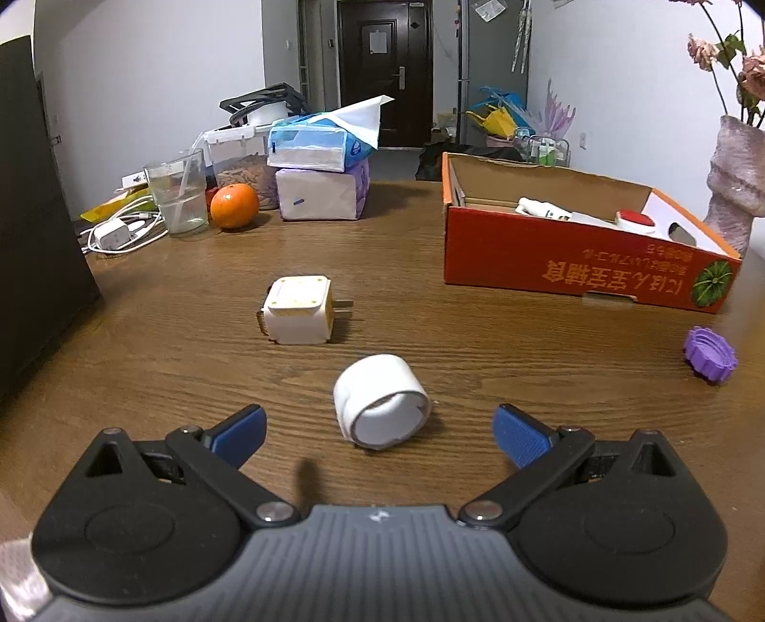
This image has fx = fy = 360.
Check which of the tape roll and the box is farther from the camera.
The box.
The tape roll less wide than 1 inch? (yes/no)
No.
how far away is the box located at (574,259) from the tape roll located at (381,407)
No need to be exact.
About 8 inches.
